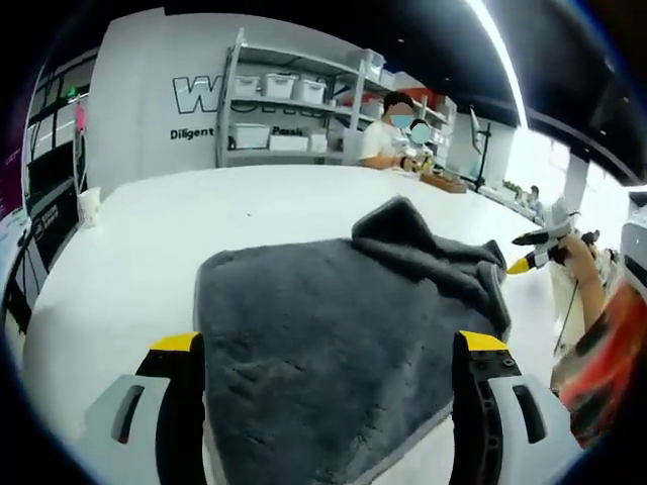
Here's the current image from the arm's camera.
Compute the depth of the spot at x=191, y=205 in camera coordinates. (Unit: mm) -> 444 millimetres
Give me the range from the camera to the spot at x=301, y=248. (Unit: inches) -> 13.2 inches
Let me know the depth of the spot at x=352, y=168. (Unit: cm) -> 121.7 centimetres
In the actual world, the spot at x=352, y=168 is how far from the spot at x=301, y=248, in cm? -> 100.8 centimetres
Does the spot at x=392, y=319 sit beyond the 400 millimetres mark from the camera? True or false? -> false
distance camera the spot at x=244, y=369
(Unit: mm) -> 147 millimetres
